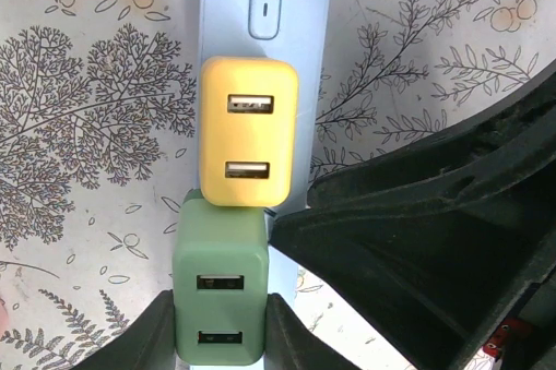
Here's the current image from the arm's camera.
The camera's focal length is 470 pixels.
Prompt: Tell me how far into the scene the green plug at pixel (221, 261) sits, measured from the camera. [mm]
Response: 121 millimetres

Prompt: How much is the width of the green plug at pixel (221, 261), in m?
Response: 0.025 metres

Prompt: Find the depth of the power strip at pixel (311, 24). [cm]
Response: 16.0 centimetres

